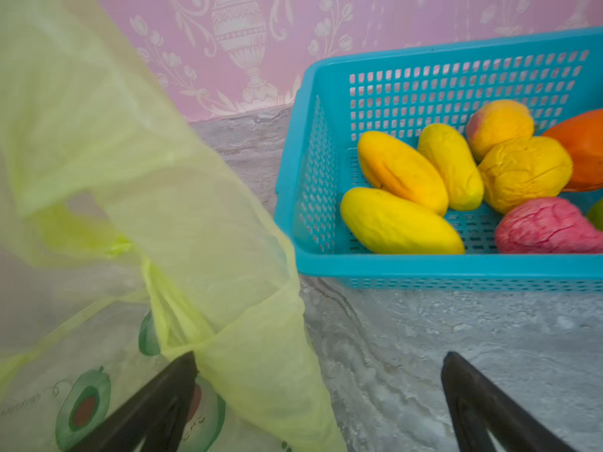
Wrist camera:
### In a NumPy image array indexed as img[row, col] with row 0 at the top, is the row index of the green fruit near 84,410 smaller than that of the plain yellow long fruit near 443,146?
No

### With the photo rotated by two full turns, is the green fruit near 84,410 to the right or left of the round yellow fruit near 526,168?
Left

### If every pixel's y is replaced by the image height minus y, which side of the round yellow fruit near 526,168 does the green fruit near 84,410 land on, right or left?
Left

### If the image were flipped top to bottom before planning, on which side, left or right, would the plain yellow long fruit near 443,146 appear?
Right

